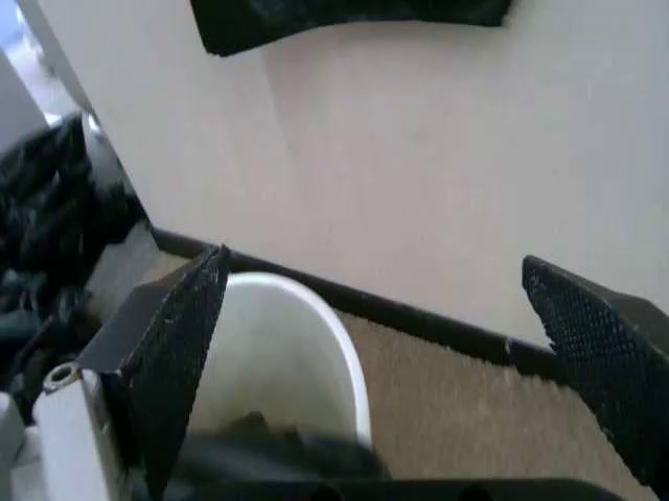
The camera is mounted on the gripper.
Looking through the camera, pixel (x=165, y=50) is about 488 mm away.
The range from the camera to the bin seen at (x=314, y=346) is 351 mm.
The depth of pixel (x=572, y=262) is 397 mm.
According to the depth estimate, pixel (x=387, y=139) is 414 mm from the camera.
